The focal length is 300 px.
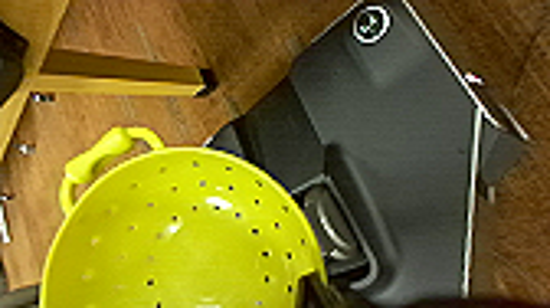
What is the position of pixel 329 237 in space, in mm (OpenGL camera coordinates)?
(84, -128, -453)

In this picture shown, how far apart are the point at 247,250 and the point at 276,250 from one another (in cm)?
1.4

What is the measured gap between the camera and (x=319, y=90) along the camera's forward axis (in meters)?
0.539

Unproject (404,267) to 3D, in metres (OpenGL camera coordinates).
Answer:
(0.195, -0.170, -0.444)

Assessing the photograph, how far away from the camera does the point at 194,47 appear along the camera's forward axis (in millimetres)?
1118

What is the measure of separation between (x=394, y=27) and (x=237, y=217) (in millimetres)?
432

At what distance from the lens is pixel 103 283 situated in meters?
0.130

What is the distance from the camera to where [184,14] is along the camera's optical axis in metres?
1.132

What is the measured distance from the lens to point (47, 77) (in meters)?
0.645

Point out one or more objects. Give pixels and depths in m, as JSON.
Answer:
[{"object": "yellow perforated colander", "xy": [175, 237], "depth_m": 0.145}]

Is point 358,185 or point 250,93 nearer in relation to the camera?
point 358,185

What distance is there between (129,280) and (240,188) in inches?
2.58

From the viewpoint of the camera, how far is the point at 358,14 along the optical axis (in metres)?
0.476

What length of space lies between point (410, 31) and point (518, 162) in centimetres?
42.8

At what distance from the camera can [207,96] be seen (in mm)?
1108

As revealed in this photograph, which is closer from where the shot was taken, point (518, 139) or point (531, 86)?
point (518, 139)

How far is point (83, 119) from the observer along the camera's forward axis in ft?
5.639
